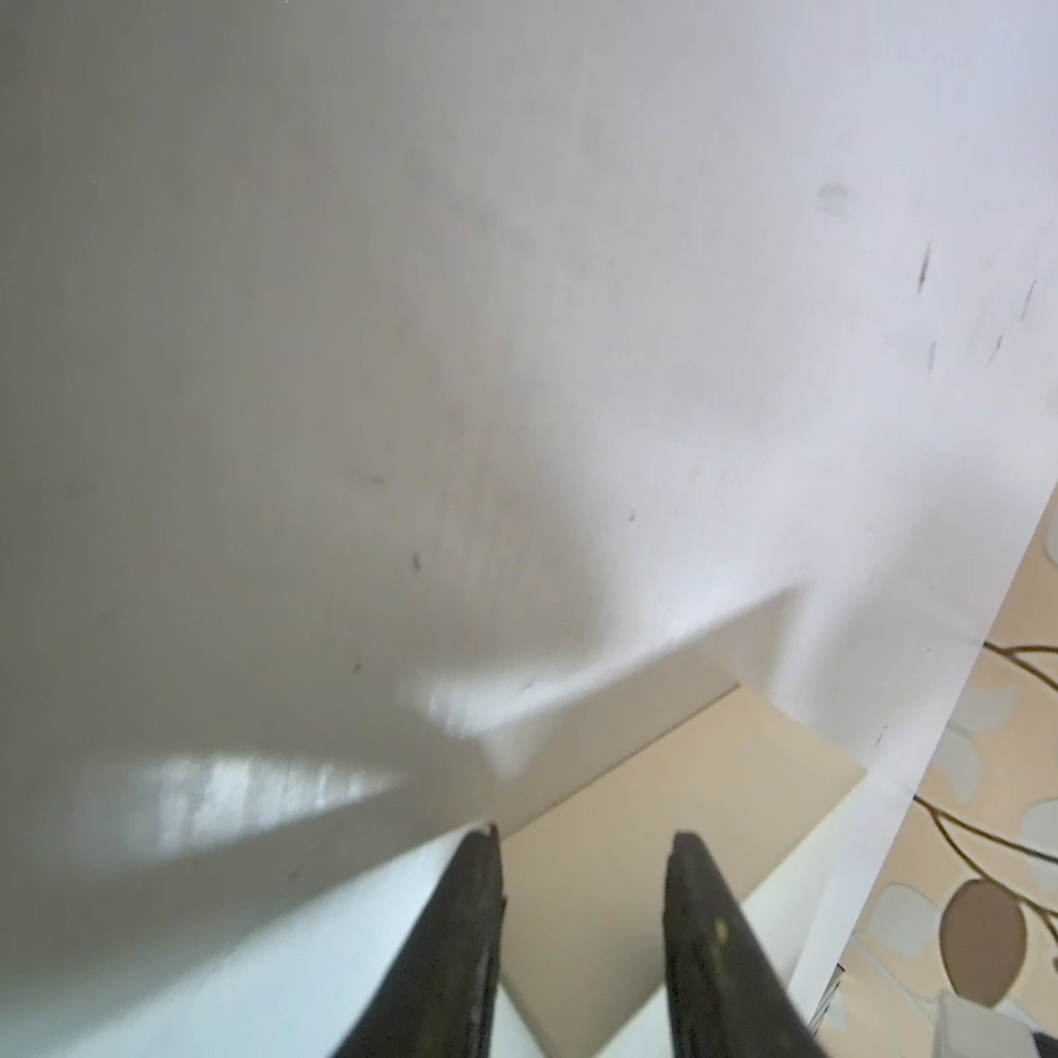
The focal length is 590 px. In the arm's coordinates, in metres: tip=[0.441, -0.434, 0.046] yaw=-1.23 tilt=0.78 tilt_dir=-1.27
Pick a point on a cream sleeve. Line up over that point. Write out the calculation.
Cream sleeve: at (611, 897)
Spot straight below the gripper: (516, 790)
Error right in the picture ≈ 0.005 m
Error up in the picture ≈ -0.015 m
Picture right, in the arm's axes = (cos(yaw), sin(yaw)) = (cos(-1.23), sin(-1.23)) = (0.334, -0.942)
Picture up, in the arm's axes = (-sin(yaw), cos(yaw)) = (0.942, 0.334)
Move = error right × picture right + error up × picture up = 0.005 × (0.334, -0.942) + (-0.015) × (0.942, 0.334) = (-0.012, -0.010) m
Goal = tip + move = (0.441, -0.434) + (-0.012, -0.010) = (0.429, -0.444) m
Distance to move = √((-0.012)² + (-0.010)²) = 0.016 m
Lined up already (within 0.02 m)? 0.016 < 0.02, so yes
